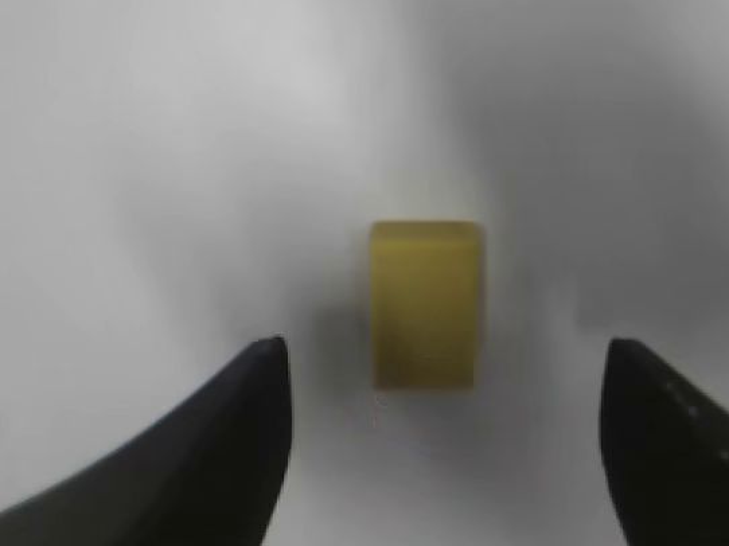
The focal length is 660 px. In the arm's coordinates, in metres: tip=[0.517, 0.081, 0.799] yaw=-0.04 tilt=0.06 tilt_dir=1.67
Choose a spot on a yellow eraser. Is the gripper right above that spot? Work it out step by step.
Yellow eraser: pixel (427, 301)
Going straight down, the gripper lands at: (444, 365)
Offset right in the image ≈ -0.004 m
Offset up in the image ≈ 0.013 m
Image right, in the arm's axes = (cos(yaw), sin(yaw)) = (cos(-0.04), sin(-0.04)) = (0.999, -0.040)
Image up, in the arm's axes = (-sin(yaw), cos(yaw)) = (0.040, 0.999)
Move = offset right * image right + offset up * image up = -0.004 * (0.999, -0.040) + 0.013 * (0.040, 0.999) = (-0.003, 0.013) m
New position = tip + move = (0.517, 0.081) + (-0.003, 0.013) = (0.514, 0.094) m
Length of the move = sqrt((-0.003)^2 + 0.013^2) = 0.013 m
Lined up (within 0.02 m)? 0.013 < 0.02, so yes
